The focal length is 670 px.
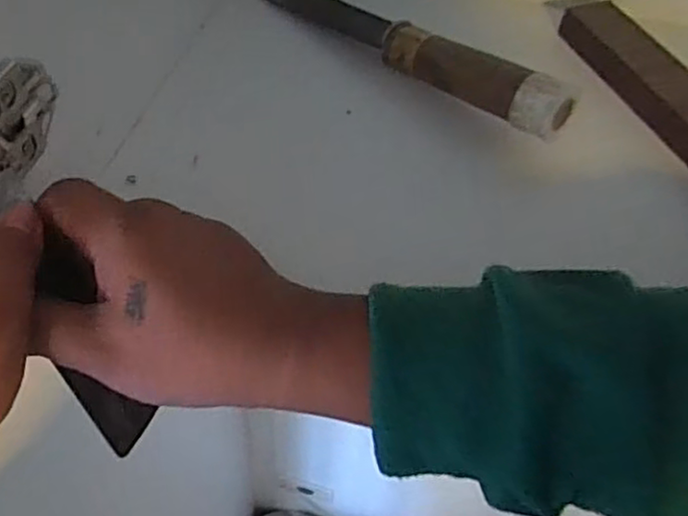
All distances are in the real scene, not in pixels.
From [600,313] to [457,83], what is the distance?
20.9cm

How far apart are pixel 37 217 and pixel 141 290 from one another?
6.9cm

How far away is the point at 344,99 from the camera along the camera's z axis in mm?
428

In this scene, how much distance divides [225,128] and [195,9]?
0.127 m

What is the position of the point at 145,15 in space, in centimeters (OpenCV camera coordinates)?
(-14.2, -17.4, 46.0)

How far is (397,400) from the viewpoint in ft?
0.813

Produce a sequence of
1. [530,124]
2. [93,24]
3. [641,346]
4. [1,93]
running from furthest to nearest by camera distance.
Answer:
[93,24] > [530,124] > [1,93] > [641,346]

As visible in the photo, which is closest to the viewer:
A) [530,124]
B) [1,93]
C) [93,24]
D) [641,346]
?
[641,346]

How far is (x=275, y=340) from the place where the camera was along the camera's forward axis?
0.255 metres

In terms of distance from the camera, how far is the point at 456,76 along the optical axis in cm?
41.4

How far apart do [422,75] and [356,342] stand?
0.229 metres

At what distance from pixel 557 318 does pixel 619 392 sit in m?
0.031

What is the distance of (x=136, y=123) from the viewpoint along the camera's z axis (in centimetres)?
39.9

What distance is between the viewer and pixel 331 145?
1.345 ft

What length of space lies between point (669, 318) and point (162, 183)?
263mm

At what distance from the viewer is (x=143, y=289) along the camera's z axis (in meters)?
0.245

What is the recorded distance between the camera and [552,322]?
24.9cm

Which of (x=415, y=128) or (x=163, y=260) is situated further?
(x=415, y=128)

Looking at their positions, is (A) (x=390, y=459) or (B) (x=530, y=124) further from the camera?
(B) (x=530, y=124)

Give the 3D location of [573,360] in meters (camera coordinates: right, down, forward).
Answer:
(0.077, 0.034, 0.242)

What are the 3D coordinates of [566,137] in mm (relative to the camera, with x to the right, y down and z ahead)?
(133, -74, 420)

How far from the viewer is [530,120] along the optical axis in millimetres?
391

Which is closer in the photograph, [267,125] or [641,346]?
[641,346]
